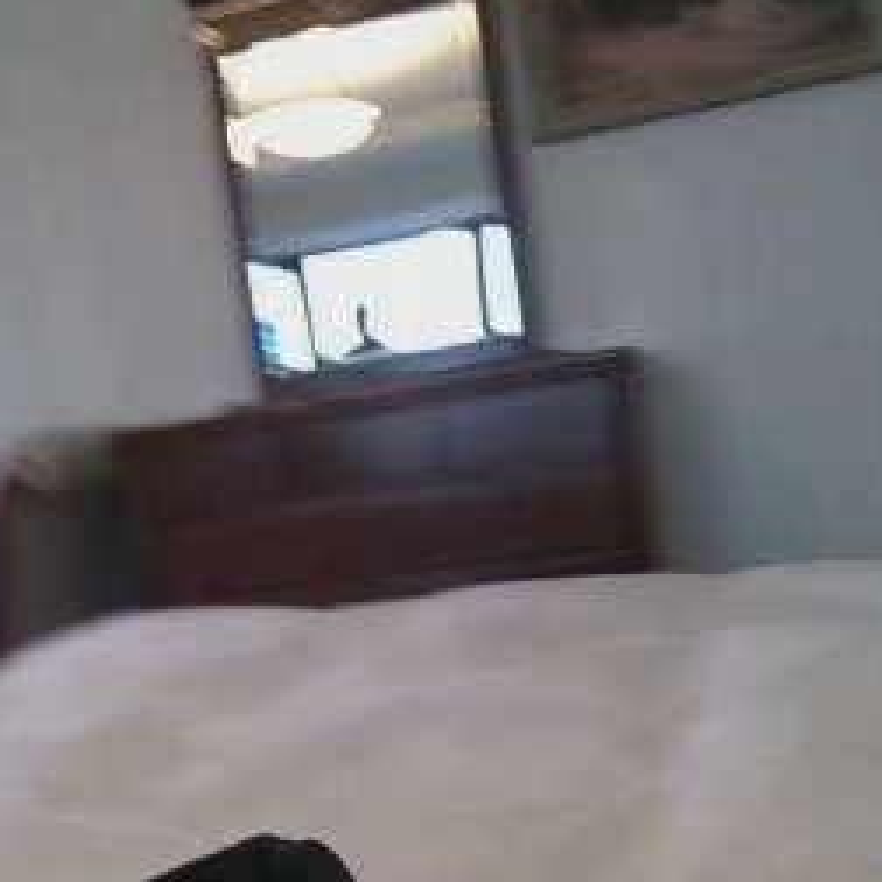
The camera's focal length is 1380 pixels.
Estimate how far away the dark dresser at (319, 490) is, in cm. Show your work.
Actual span ≈ 109.1 cm
Endpoints: (136, 511), (637, 456)
Span in the image = √((637 - 136)² + (511 - 456)²) = 504 px
Distance = focal length · actual span / span in the image = 1380 · 109.1 / 504 = 298.7 cm
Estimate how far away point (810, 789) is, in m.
0.565
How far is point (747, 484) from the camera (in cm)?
313.0
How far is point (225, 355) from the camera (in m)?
3.415
